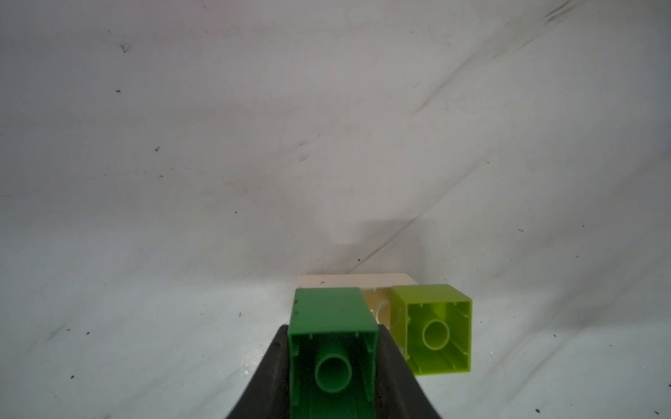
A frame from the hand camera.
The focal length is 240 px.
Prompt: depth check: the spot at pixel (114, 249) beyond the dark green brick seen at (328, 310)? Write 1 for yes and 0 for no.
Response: 1

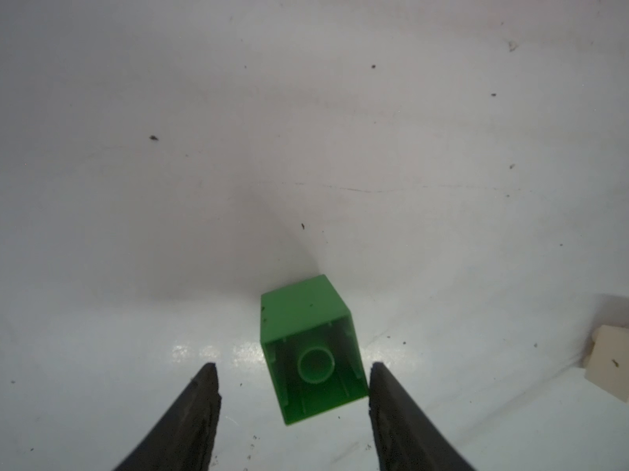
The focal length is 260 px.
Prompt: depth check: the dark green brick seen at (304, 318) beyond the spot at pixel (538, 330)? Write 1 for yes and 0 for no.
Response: 0

